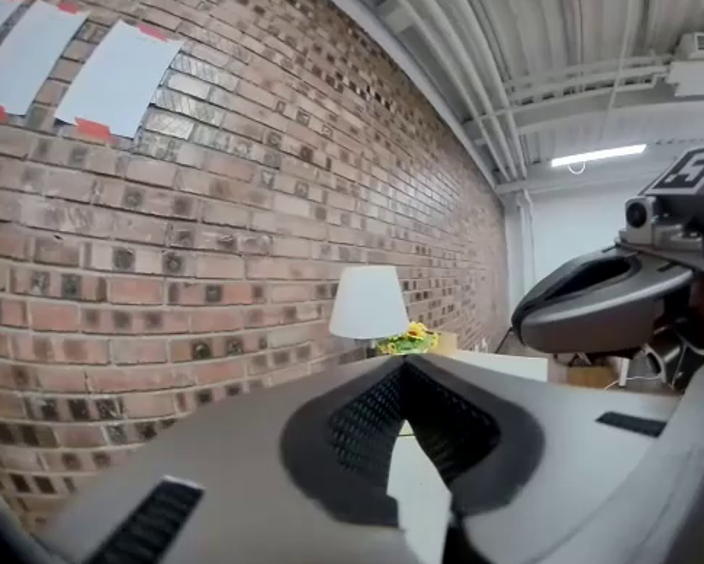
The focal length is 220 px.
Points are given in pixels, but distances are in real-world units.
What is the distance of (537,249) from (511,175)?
1.27 meters

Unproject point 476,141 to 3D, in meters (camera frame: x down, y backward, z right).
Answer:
(-1.547, -1.853, 1.339)

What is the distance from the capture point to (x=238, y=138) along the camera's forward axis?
0.48 metres

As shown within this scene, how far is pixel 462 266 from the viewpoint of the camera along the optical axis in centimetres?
151.3

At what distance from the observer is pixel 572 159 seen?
4.583 feet

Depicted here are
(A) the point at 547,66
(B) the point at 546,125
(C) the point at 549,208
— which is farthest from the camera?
(C) the point at 549,208

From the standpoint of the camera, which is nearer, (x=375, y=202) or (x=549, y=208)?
(x=375, y=202)

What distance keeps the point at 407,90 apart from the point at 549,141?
2.53 metres

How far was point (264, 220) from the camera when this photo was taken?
554 millimetres

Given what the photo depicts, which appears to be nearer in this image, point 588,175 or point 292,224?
point 292,224

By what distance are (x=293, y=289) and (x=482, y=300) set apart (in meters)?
1.91

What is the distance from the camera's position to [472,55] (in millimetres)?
952

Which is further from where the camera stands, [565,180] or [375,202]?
[565,180]

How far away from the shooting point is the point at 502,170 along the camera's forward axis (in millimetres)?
2174

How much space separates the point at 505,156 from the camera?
6.054ft

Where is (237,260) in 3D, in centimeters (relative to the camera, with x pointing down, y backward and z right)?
(-4.4, -51.6, -27.6)

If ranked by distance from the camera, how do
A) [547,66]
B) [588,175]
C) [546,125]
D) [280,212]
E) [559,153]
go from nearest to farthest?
[280,212]
[547,66]
[546,125]
[588,175]
[559,153]

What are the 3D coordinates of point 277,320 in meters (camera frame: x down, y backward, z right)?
(0.104, -0.595, -0.198)

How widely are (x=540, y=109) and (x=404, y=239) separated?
222.5 centimetres

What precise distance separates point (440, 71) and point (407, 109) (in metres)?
0.97

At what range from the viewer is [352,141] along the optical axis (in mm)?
731

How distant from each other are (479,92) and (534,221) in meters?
2.58

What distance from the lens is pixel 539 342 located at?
0.292 ft
